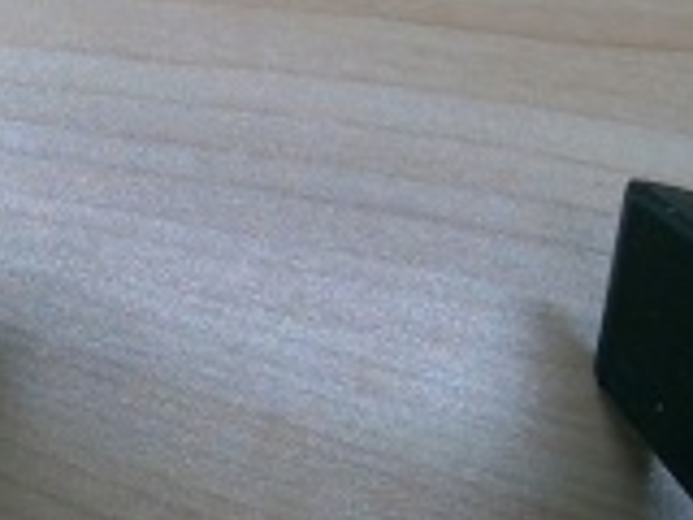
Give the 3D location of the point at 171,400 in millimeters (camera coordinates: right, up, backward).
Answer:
(-22, -17, -116)

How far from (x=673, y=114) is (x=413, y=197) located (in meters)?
0.041

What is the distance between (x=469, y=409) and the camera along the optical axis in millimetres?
121

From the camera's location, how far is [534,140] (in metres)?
0.138

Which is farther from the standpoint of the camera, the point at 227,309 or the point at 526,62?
the point at 526,62

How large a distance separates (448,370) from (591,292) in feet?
0.075

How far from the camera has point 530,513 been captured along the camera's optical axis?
11.7 cm

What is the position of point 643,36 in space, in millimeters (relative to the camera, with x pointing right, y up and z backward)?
(44, 34, -148)

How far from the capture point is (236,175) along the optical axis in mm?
130

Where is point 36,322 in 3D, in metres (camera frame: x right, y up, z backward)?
(-0.040, -0.008, -0.117)

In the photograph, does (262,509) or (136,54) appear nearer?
(262,509)

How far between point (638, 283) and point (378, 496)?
0.132 feet

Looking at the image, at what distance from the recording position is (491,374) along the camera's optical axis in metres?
0.123

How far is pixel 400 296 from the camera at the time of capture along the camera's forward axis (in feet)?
0.413

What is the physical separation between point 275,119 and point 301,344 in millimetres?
34

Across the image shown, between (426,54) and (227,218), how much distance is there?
0.040 metres

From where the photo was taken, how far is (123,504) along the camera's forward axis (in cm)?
11.0

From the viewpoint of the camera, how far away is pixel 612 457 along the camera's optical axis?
12.1cm

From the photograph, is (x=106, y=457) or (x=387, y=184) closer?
(x=106, y=457)

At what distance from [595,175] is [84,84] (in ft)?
0.242

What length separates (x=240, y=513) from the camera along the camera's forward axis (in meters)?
0.112
